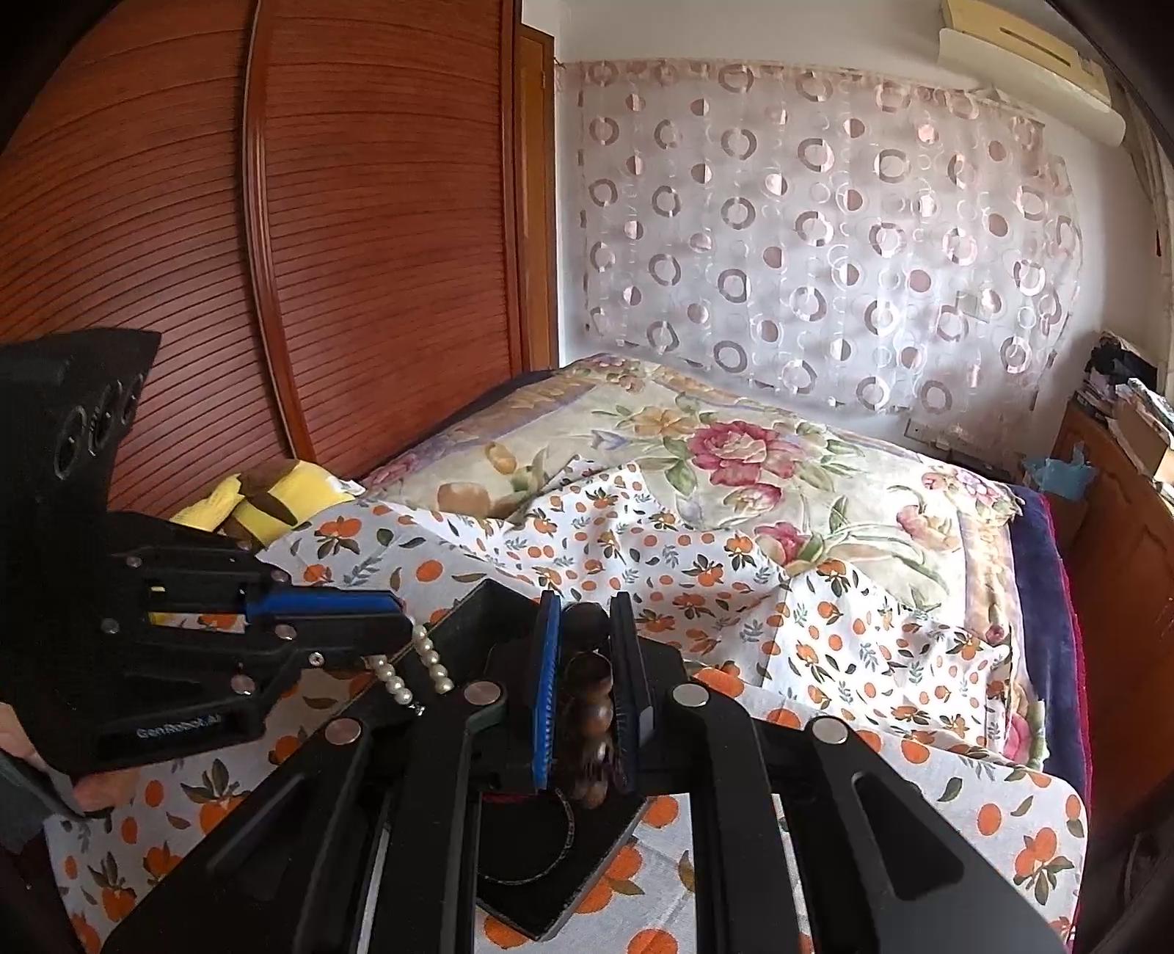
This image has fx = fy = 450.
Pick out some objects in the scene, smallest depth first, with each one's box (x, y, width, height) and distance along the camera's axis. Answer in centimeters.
1. black tray: [430, 580, 216, 360], 23.4 cm
2. floral blanket: [365, 355, 682, 414], 72.2 cm

